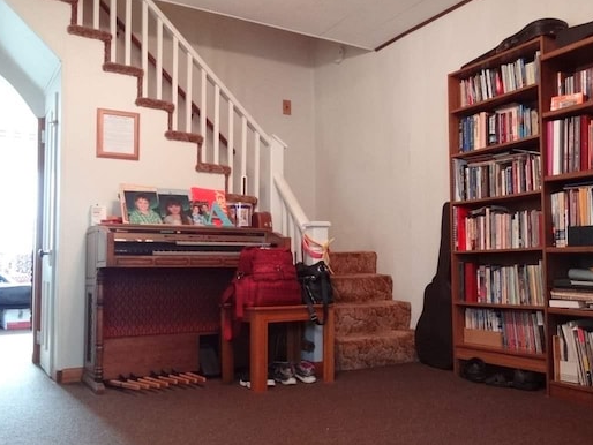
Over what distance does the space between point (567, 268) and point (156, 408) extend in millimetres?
2273

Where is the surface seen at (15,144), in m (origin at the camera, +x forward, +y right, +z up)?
(8.29, -4.01, 1.11)

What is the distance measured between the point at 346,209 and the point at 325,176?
0.48 m

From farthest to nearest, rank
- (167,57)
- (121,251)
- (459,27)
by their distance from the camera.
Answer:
(167,57) → (459,27) → (121,251)

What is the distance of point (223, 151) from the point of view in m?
4.49

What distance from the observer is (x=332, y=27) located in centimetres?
440

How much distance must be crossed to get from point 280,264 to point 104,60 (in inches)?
71.5

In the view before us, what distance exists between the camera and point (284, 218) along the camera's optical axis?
4122 millimetres

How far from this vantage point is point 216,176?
13.4 ft

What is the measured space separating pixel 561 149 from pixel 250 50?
3.32m

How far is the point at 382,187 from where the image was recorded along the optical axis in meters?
4.66

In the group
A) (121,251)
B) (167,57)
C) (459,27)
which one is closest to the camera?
(121,251)

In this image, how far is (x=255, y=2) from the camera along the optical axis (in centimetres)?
403

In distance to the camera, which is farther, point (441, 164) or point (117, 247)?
point (441, 164)

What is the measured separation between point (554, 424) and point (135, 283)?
2485 mm

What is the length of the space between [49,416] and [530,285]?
8.38 feet

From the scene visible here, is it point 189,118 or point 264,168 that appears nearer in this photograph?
point 189,118

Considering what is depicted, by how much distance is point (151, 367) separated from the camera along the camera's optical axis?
3538 millimetres

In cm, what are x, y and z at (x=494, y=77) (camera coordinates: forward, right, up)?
(342, 121, 88)

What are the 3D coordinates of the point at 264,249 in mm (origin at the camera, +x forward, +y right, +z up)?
(3307, -183, -159)

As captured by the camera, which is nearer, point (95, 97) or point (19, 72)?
point (95, 97)

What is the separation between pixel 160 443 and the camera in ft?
7.25

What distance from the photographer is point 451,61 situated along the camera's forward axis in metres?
4.00
